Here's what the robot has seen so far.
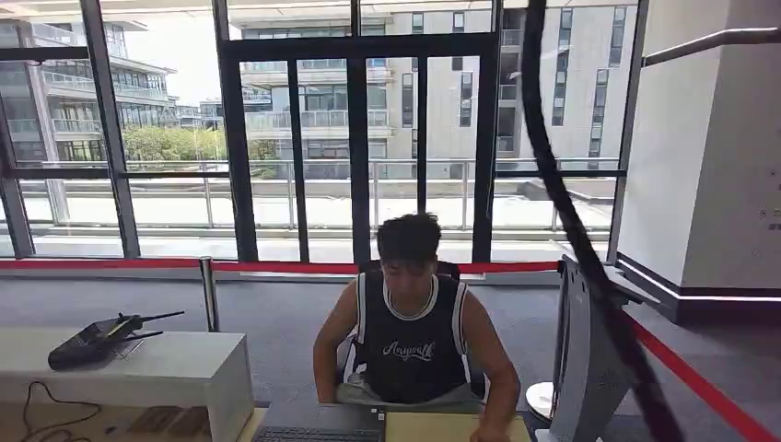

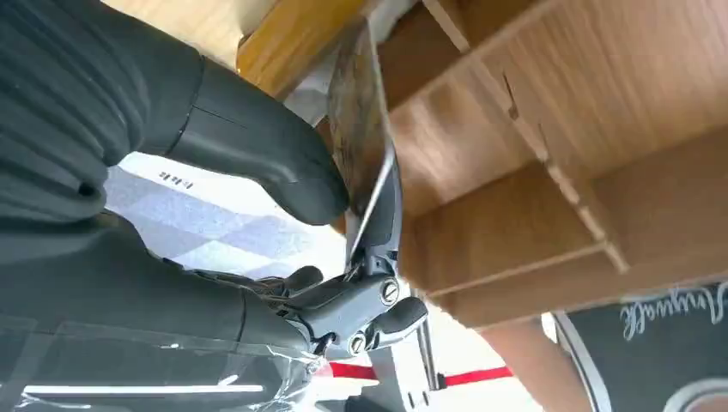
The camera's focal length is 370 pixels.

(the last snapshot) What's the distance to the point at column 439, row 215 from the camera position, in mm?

~246 millimeters

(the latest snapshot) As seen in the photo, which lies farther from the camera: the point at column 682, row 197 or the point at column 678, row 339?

the point at column 678, row 339

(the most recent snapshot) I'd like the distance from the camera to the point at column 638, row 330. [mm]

~627 millimeters

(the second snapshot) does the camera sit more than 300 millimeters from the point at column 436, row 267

nope

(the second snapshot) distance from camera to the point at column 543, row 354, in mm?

~683 millimeters

